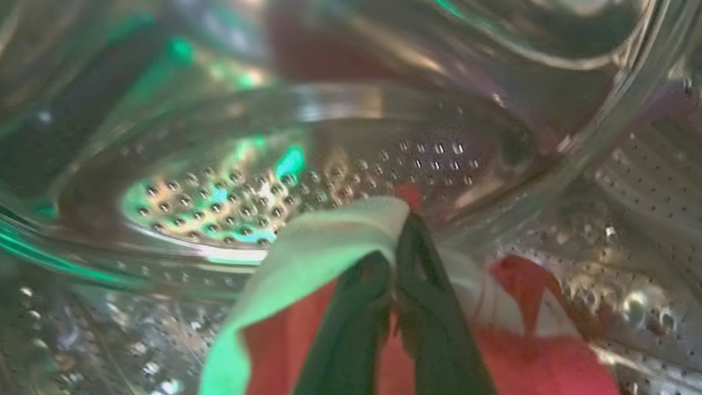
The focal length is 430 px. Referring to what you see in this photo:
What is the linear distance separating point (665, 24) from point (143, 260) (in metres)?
0.379

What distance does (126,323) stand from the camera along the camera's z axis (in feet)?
0.973

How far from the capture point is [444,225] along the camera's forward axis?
33.6 cm

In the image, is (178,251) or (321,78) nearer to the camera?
(321,78)

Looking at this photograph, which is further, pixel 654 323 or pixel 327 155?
pixel 327 155

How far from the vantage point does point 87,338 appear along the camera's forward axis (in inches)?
10.95

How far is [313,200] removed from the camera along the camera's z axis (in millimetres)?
336

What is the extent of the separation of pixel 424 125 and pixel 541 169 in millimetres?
95

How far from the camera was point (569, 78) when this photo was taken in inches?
10.25

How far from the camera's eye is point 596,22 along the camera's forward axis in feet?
0.783

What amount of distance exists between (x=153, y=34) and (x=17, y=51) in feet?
0.223

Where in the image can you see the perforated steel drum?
(243, 196)

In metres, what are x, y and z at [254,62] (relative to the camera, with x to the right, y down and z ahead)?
(-0.057, -0.080, 0.258)

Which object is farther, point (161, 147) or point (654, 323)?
point (161, 147)

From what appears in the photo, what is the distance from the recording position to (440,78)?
268 mm

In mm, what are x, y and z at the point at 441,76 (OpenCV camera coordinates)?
(58, -78, 267)

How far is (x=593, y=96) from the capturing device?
265 mm

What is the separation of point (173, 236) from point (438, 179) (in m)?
0.198
